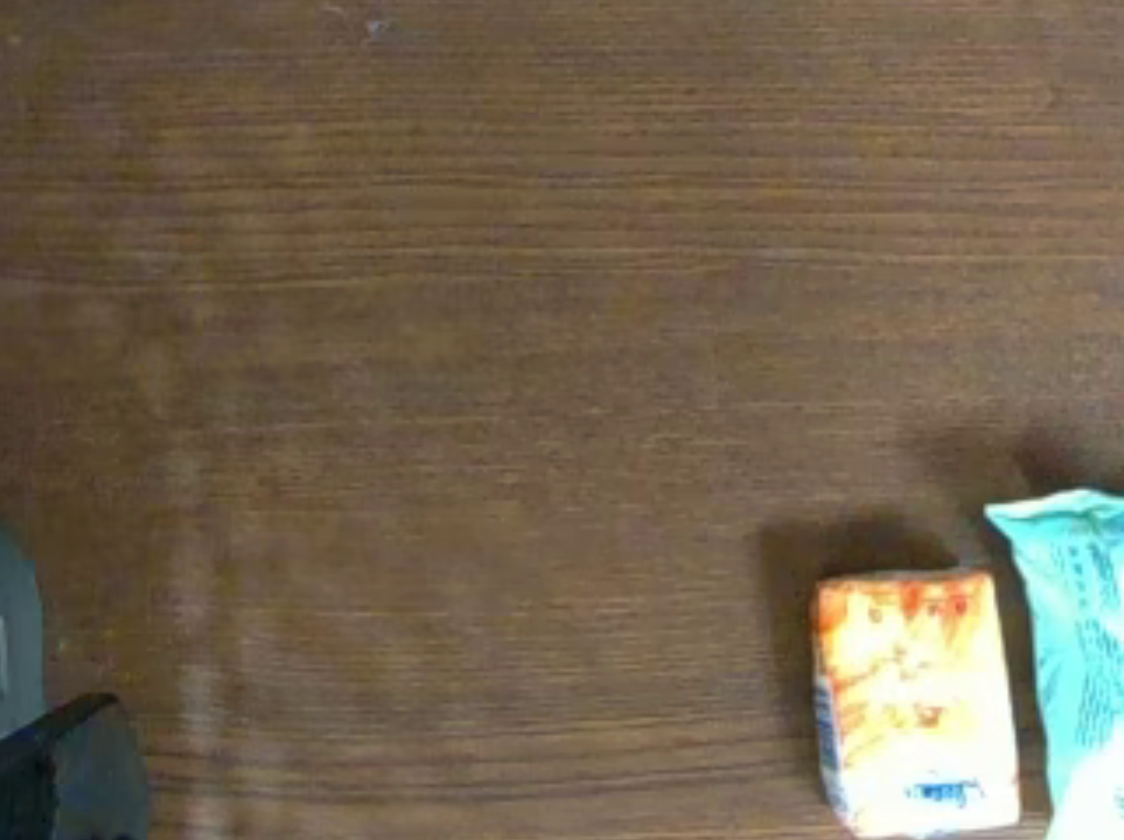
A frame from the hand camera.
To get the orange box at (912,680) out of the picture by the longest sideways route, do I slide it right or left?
left
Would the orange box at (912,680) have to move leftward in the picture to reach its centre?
yes
